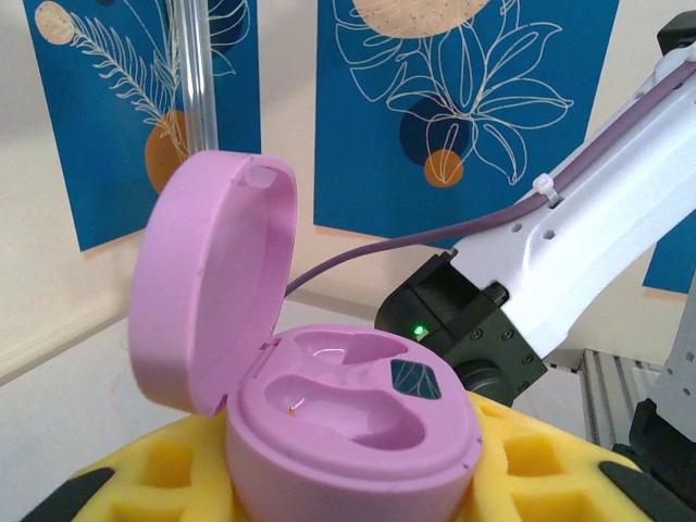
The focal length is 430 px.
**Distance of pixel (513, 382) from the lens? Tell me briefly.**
The camera is 21 cm from pixel (513, 382).

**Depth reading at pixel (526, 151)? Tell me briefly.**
Depth: 62 cm.

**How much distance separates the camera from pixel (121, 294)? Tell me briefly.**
Pixel (121, 294) sits about 73 cm away.

